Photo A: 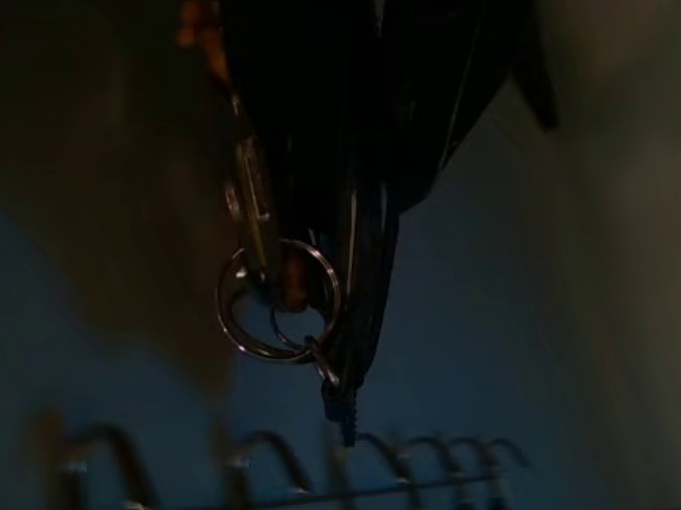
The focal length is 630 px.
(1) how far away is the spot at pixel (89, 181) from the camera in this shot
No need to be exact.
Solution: about 120 mm
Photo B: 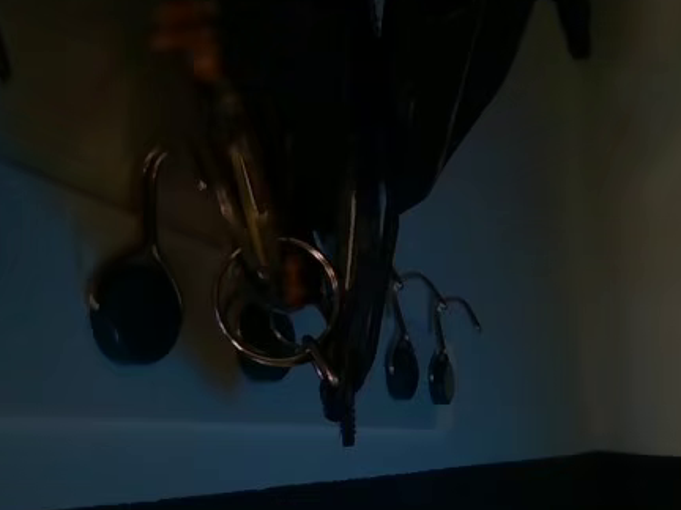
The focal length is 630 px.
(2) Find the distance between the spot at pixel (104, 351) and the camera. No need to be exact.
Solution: about 111 mm
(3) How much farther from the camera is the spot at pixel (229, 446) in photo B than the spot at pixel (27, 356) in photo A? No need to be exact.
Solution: 41 mm
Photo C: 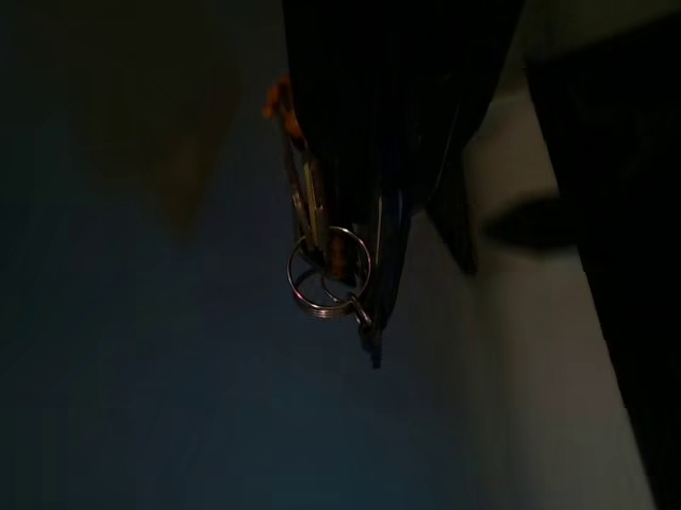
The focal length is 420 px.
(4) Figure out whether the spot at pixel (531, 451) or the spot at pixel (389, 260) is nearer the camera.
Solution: the spot at pixel (389, 260)
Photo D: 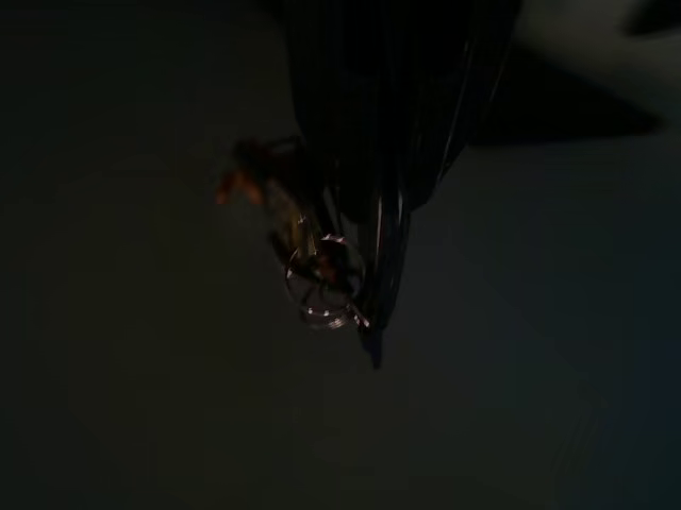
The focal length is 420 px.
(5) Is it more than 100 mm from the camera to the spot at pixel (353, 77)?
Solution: no
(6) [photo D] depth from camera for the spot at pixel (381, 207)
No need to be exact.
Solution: about 81 mm
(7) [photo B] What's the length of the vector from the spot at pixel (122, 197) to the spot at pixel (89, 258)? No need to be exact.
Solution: about 14 mm
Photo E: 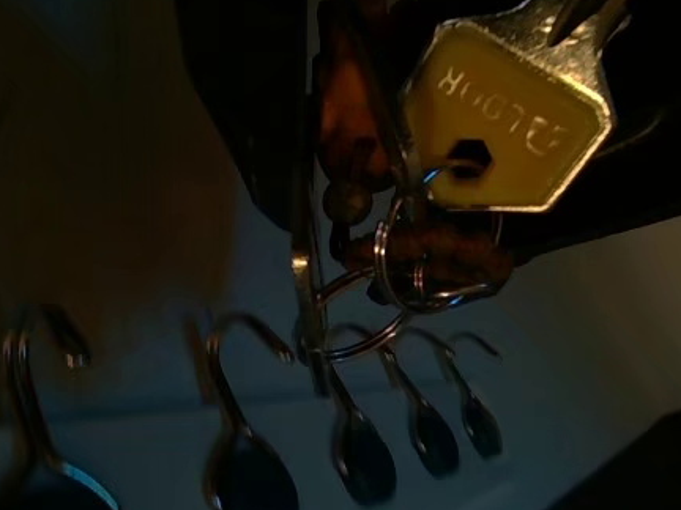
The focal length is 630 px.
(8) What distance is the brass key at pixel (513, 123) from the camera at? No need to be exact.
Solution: about 74 mm
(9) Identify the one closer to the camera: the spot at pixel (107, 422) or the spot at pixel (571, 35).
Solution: the spot at pixel (571, 35)
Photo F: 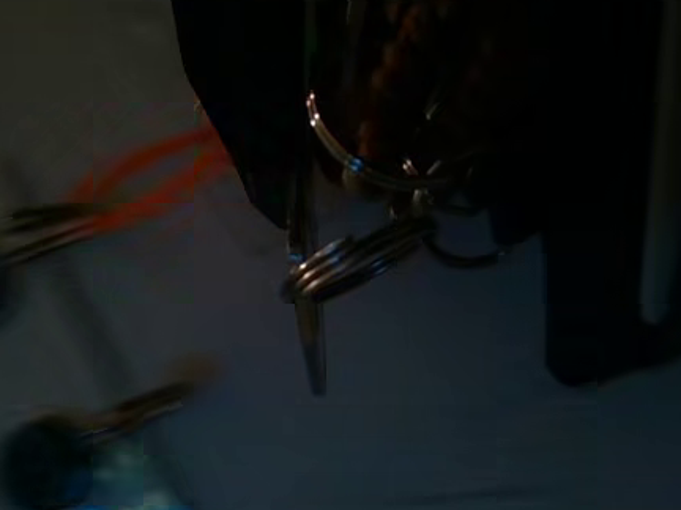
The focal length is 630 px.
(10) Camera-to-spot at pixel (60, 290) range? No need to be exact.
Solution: about 134 mm
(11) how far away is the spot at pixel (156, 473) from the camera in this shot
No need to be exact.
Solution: about 131 mm
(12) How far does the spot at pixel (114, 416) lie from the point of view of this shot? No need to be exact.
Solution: about 132 mm
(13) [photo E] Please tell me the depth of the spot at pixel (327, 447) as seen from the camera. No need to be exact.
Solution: about 146 mm
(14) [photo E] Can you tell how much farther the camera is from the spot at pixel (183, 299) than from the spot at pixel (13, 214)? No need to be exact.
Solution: about 23 mm
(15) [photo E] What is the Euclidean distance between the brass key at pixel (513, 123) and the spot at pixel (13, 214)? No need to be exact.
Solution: about 80 mm
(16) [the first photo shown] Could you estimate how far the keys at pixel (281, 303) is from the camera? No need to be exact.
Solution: about 91 mm
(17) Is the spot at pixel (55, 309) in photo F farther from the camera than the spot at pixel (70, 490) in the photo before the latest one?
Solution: yes
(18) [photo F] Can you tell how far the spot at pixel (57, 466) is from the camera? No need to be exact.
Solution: about 131 mm
